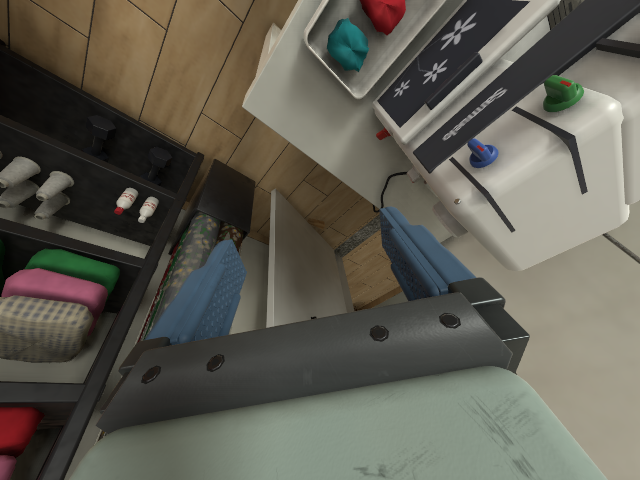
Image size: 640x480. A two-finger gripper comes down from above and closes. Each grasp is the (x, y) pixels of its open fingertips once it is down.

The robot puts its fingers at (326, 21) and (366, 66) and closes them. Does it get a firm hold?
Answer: Yes

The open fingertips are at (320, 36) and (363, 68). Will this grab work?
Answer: Yes

